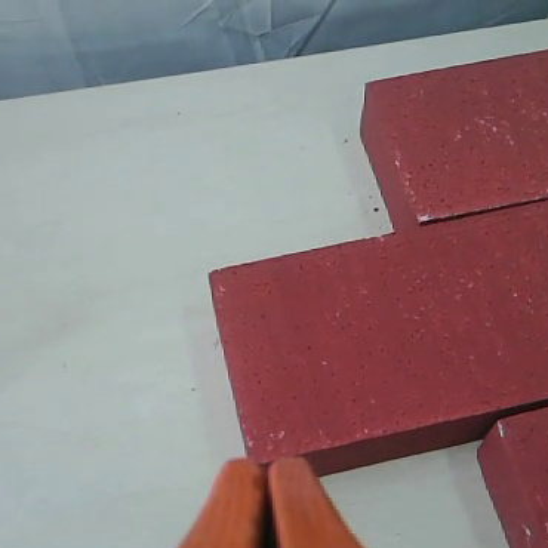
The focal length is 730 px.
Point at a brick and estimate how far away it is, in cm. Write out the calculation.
Location: (376, 348)
Opposite edges: (427, 227), (472, 438)
Size in pixels = sqrt((472 - 427)^2 + (438 - 227)^2) = 216 px
True size ≈ 12.4 cm
Depth = focal length * true size / size in pixels = 730 * 12.4 / 216 = 41.9 cm
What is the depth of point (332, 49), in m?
0.622
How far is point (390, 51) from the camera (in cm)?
57.5
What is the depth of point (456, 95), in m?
0.480
